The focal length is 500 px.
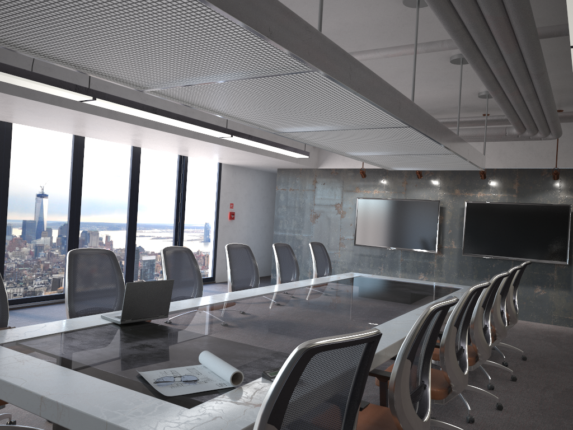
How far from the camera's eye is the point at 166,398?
2016 millimetres

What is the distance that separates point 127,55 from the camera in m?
2.62

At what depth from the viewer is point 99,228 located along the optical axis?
26.7 ft

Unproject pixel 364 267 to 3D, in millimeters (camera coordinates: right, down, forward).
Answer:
(1535, 1040, 9755)

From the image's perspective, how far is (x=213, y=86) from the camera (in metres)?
3.17

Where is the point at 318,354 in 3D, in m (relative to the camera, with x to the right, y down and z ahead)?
(0.10, 0.45, 1.59)

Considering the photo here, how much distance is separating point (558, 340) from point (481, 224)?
229 cm

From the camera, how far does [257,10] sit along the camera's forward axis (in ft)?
6.92

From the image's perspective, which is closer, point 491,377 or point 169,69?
point 169,69

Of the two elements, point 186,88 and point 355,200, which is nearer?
point 186,88

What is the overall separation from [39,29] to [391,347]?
2.60 m

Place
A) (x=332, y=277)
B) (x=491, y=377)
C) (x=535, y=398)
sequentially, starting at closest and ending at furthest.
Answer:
(x=535, y=398), (x=491, y=377), (x=332, y=277)

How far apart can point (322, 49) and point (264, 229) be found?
31.6 ft

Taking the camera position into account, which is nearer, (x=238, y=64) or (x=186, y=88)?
(x=238, y=64)

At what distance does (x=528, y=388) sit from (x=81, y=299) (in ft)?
13.5

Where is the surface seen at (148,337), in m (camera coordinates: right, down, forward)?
(-0.83, 0.73, 2.96)

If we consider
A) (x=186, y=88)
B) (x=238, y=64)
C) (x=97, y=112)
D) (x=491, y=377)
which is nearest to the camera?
(x=238, y=64)

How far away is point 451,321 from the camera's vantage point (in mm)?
3110

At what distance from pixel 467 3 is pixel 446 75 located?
3.39 m

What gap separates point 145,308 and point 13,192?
465 cm

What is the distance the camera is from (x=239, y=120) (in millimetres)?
4246

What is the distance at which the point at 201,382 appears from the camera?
87.5 inches

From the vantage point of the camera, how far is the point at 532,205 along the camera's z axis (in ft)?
26.7
